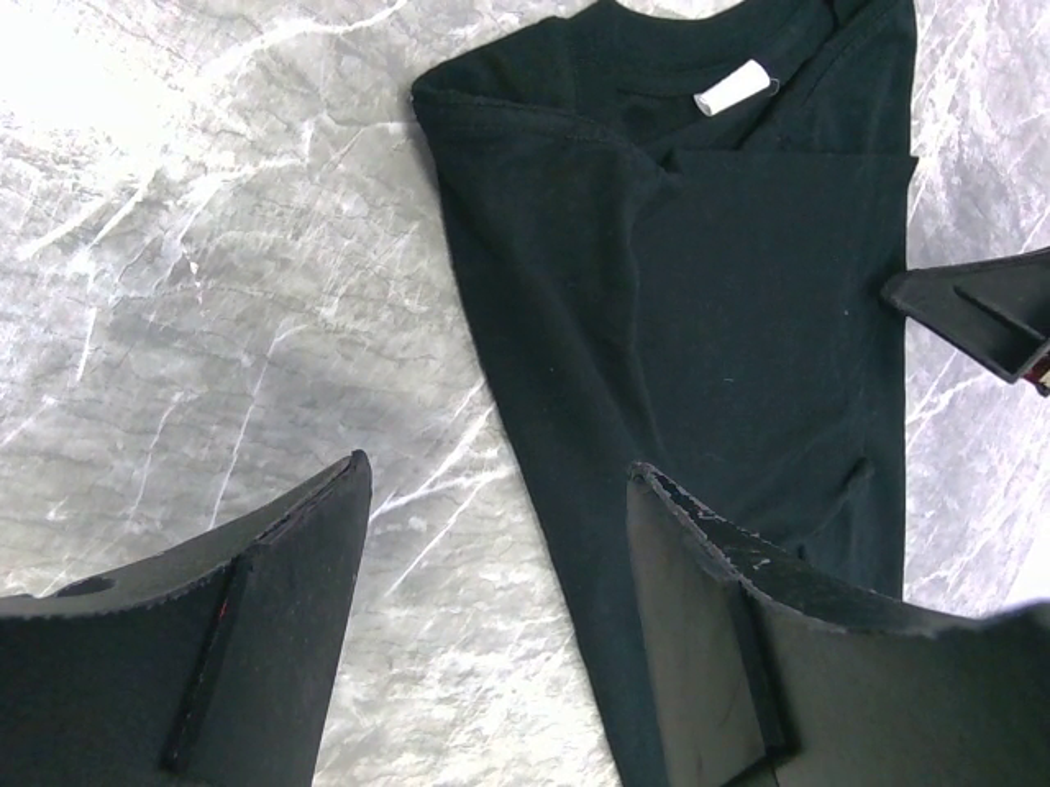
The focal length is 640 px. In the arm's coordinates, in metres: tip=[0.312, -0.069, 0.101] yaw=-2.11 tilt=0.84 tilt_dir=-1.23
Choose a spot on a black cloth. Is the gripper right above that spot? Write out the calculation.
Black cloth: pixel (673, 269)
Going straight down, the gripper lands at: (354, 390)
Error right in the image ≈ 0.142 m
Error up in the image ≈ 0.037 m
Image right, in the arm's axes = (cos(yaw), sin(yaw)) = (cos(-2.11), sin(-2.11)) = (-0.513, -0.858)
Image up, in the arm's axes = (-sin(yaw), cos(yaw)) = (0.858, -0.513)
Move = error right · image right + error up · image up = 0.142 · (-0.513, -0.858) + 0.037 · (0.858, -0.513) = (-0.041, -0.141) m
New position = tip + move = (0.312, -0.069) + (-0.041, -0.141) = (0.271, -0.210) m
Length of the move = √((-0.041)² + (-0.141)²) = 0.147 m
Lined up (within 0.02 m)? 0.147 ≥ 0.02, so no
